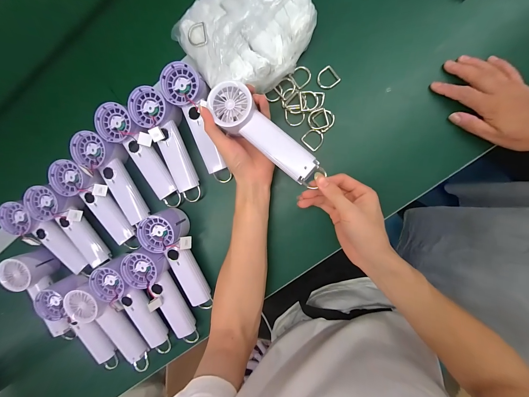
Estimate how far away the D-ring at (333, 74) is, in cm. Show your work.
Opposite edges: (318, 85), (336, 72)
Physical size ≈ 3.6 cm
Size in pixels = sqrt((336 - 318)^2 + (85 - 72)^2) = 22 px
Focal length ≈ 230 px
Distance from the camera = focal length * physical size / size in pixels = 230 * 3.6 / 22 = 37.6 cm
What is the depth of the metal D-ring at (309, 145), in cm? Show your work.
Opposite edges: (320, 131), (306, 147)
Physical size ≈ 3.4 cm
Size in pixels = sqrt((320 - 306)^2 + (147 - 131)^2) = 21 px
Distance from the camera = focal length * physical size / size in pixels = 230 * 3.4 / 21 = 37.2 cm
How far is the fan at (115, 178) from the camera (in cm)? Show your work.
Opposite edges: (76, 133), (149, 214)
Physical size ≈ 19.7 cm
Size in pixels = sqrt((149 - 76)^2 + (214 - 133)^2) = 109 px
Distance from the camera = focal length * physical size / size in pixels = 230 * 19.7 / 109 = 41.6 cm
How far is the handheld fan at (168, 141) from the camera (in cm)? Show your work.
Opposite edges: (133, 89), (201, 195)
Physical size ≈ 21.3 cm
Size in pixels = sqrt((201 - 133)^2 + (195 - 89)^2) = 126 px
Distance from the camera = focal length * physical size / size in pixels = 230 * 21.3 / 126 = 38.9 cm
